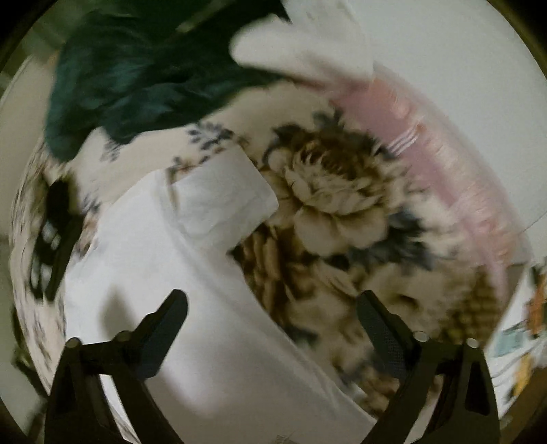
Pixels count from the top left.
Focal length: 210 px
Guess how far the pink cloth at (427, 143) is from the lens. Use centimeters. 26.7 cm
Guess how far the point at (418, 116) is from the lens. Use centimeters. 28.2 cm
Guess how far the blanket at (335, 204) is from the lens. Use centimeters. 24.9 cm
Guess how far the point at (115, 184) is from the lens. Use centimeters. 30.2 cm
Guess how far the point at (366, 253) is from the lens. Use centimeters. 23.9 cm
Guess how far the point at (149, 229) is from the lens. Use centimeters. 27.3 cm
